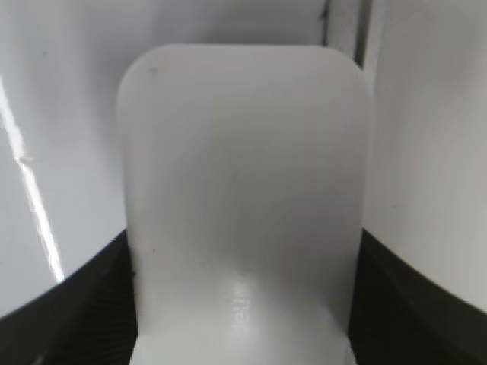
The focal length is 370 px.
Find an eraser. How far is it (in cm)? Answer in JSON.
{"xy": [243, 166], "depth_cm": 9.0}
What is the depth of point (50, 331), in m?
0.066
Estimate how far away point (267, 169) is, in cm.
9.0
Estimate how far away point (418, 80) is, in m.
0.144
